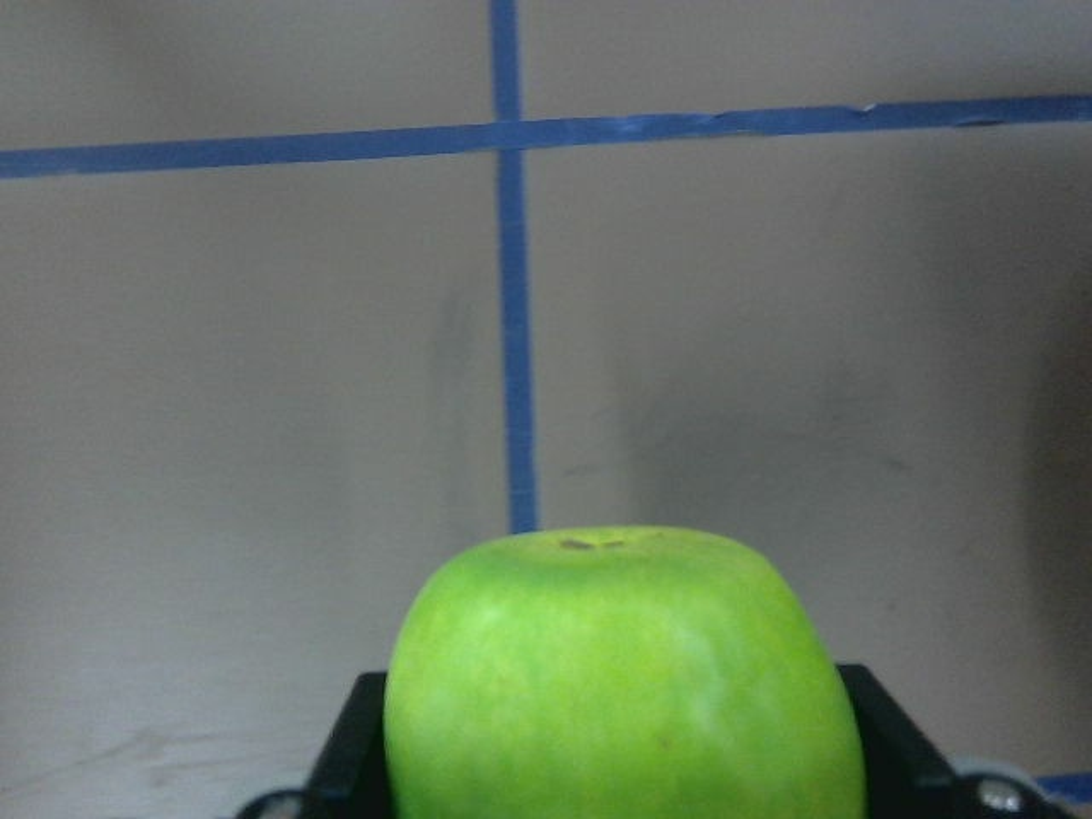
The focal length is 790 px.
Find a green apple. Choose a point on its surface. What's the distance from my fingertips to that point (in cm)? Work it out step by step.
Where the fingertips would meet: at (607, 695), depth ≈ 16.0 cm
Green apple: at (623, 673), depth ≈ 12.5 cm
Forward = object depth - fingertip depth = 12.5 - 16.0 = -3.5 cm
Right of the fingertips ≈ 0.0 cm
Down from the fingertips ≈ -1.6 cm
Straight-line distance = sqrt(forward^2 + right^2 + down^2) = sqrt((-3.5)^2 + 0.0^2 + (-1.6)^2) = 3.8 cm
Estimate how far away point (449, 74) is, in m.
0.277
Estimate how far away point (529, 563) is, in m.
0.145
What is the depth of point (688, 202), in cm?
27.9
